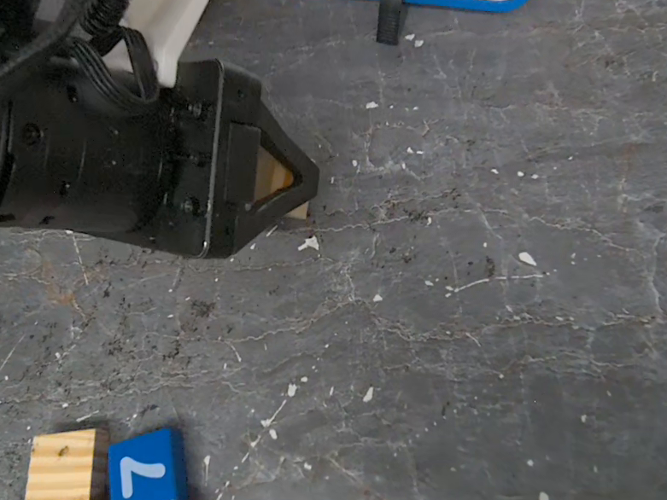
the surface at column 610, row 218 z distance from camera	0.291 m
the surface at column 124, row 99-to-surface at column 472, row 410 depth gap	0.066 m
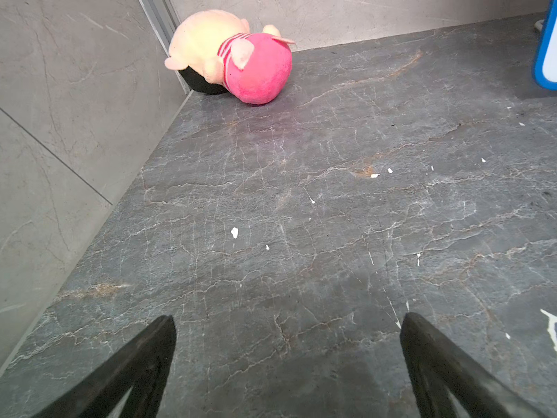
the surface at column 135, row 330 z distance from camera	0.172 m
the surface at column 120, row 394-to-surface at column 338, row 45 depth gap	0.290 m
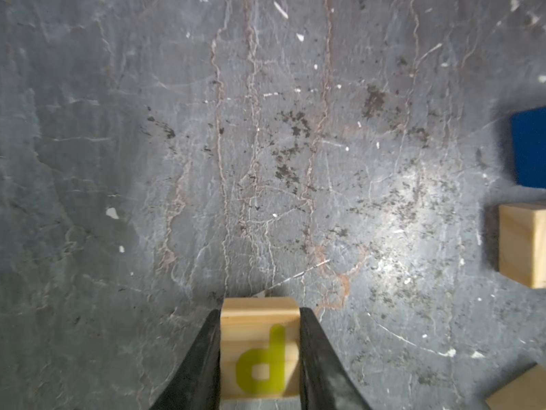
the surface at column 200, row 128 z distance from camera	0.098 m
